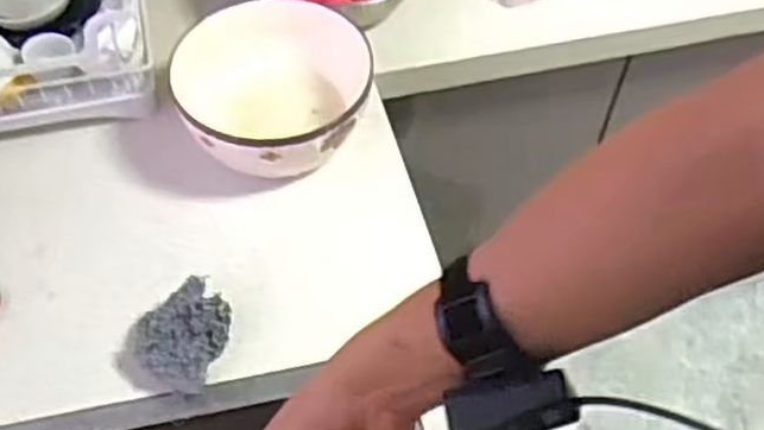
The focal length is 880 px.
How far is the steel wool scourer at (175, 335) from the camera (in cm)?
75.6
